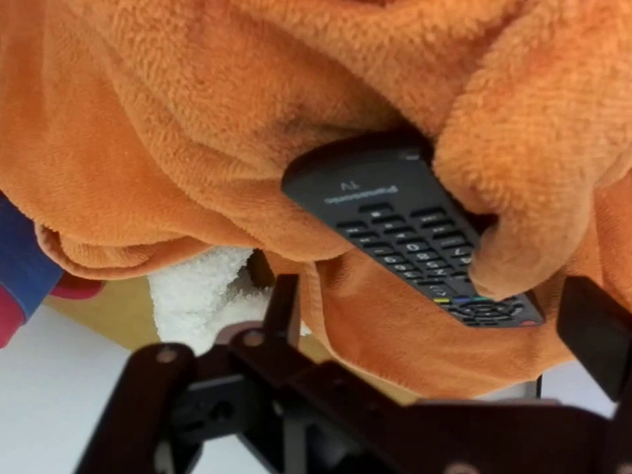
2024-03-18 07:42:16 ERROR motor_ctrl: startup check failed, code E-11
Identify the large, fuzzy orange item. A crumpled towel or blanket
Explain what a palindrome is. A palindrome is a word or phrase that reads the same forwards and backwards, such as "level".
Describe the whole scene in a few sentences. A rumpled, fuzzy orange cloth fills most of the view, with a black remote control partly tucked into its folds. Something white and fluffy lies below the cloth, and something blue and red shows at the left edge. Dark gripper parts are visible along the bottom and right.
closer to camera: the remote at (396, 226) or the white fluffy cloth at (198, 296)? Closer: the remote
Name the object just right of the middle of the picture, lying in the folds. It is a black Panasonic TV remote control.
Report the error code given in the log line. The error code is E-11.
